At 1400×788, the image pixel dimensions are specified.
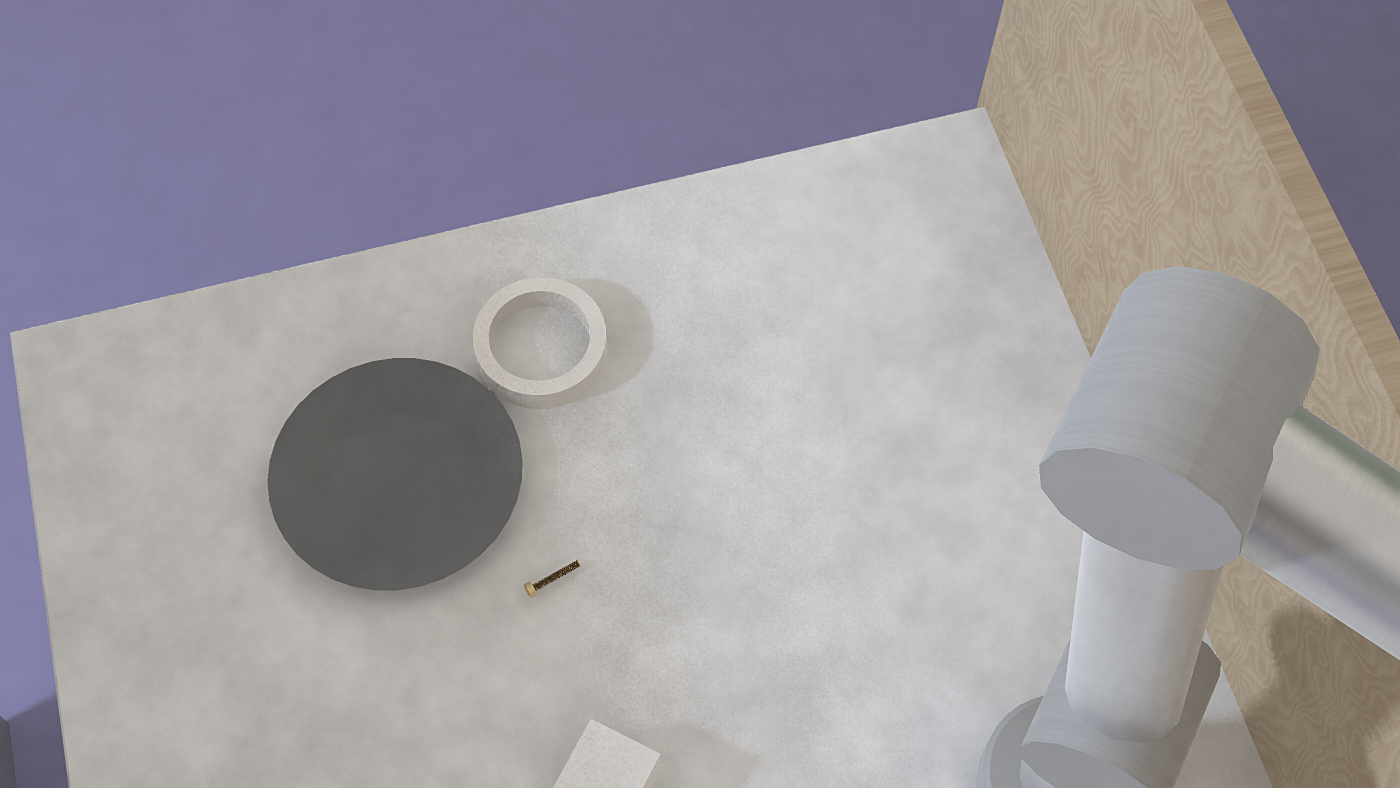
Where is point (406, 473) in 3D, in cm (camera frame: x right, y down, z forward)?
(-21.5, 5.8, 131.7)

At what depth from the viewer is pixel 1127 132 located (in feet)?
3.93

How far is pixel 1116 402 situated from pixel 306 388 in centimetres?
78.1

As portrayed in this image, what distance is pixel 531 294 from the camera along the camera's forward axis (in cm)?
136.6

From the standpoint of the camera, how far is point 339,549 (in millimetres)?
1283

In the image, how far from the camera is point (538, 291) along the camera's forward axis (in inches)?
53.67

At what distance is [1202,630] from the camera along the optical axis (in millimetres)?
900

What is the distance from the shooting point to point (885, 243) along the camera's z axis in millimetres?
1413

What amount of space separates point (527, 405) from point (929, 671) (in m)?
0.35

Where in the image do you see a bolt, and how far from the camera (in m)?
(549,579), 1.279 m

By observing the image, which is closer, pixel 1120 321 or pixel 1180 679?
pixel 1120 321

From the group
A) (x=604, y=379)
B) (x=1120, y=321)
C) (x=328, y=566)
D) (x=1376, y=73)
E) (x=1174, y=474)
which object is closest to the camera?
(x=1174, y=474)

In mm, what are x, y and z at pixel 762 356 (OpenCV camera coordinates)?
(47, -28, 1368)

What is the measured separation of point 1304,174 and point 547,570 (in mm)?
585

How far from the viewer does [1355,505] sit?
732 mm

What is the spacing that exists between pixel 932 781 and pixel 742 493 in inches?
9.73

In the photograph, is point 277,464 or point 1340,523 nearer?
point 1340,523

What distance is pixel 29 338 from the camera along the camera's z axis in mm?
1367
